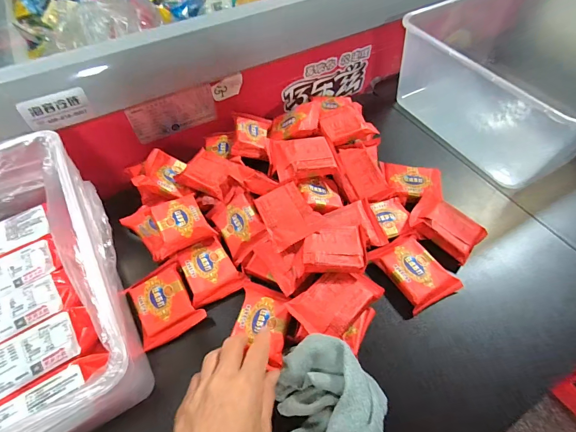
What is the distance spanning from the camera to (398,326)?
479 mm

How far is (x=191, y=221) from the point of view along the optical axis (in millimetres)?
412

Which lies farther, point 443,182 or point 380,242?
point 443,182

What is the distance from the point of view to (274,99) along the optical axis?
56.4 centimetres

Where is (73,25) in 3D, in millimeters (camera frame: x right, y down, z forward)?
(-335, -298, 512)

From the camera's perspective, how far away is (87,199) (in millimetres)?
331

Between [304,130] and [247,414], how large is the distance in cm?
36.0

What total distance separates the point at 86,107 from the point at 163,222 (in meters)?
0.17

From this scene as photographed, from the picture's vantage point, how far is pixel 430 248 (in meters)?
0.43

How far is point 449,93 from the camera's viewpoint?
49.1 centimetres

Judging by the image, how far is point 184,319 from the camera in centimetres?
36.7

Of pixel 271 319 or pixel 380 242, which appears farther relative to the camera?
pixel 380 242

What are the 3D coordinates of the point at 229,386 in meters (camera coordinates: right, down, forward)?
(-0.042, 0.124, 0.238)

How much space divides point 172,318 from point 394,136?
0.48 metres

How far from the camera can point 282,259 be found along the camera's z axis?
381 millimetres

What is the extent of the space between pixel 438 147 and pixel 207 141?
36.7 centimetres

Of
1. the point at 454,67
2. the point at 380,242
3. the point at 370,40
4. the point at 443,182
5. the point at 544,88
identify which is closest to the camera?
the point at 380,242

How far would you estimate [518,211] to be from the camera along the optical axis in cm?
45.2

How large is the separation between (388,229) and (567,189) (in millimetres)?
308

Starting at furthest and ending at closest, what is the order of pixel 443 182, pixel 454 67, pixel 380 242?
pixel 443 182, pixel 454 67, pixel 380 242

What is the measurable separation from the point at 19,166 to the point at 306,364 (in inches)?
14.58

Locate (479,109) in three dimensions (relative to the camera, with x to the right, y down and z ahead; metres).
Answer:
(0.263, -0.147, 0.451)

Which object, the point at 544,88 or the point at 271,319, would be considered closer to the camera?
the point at 271,319
